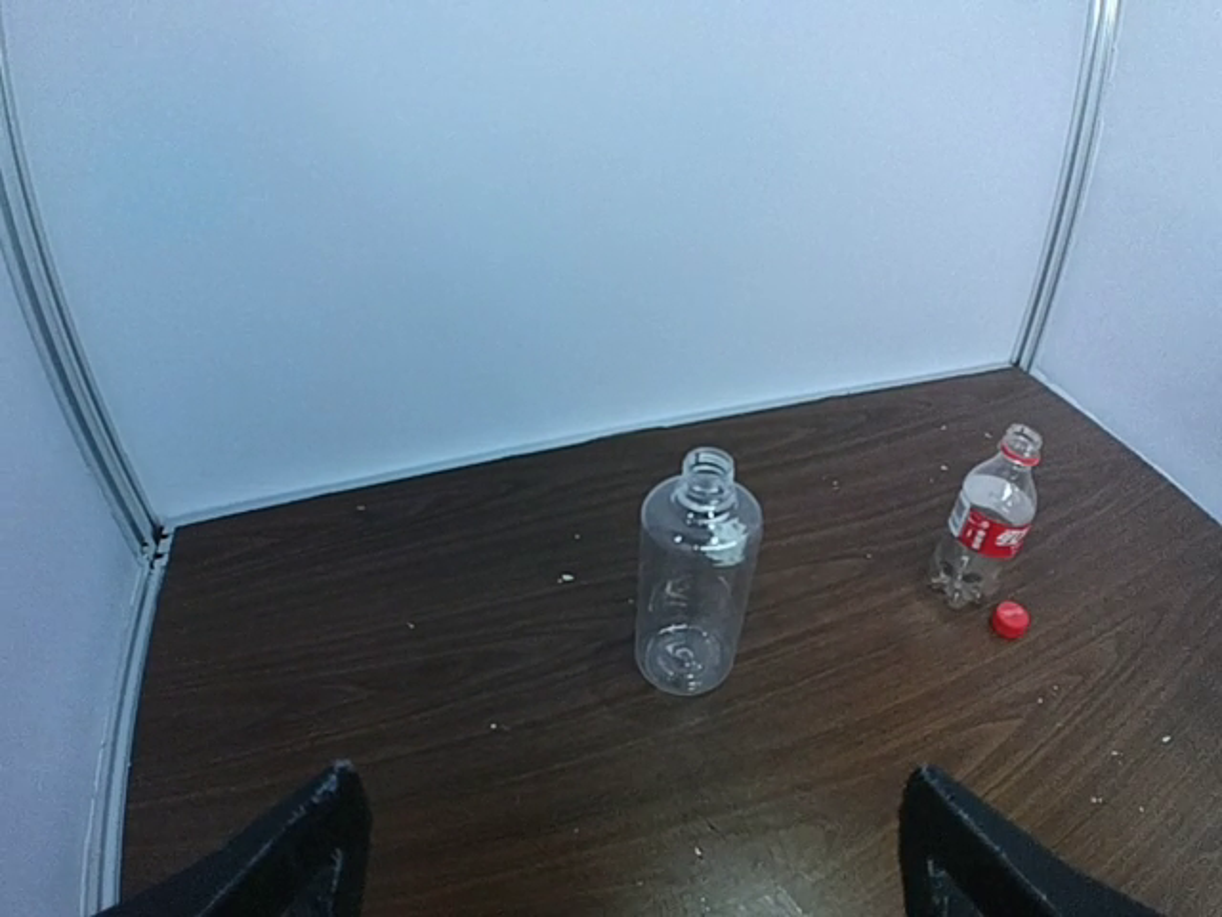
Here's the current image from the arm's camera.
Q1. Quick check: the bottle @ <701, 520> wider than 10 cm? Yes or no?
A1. no

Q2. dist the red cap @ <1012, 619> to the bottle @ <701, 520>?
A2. around 30.3 cm

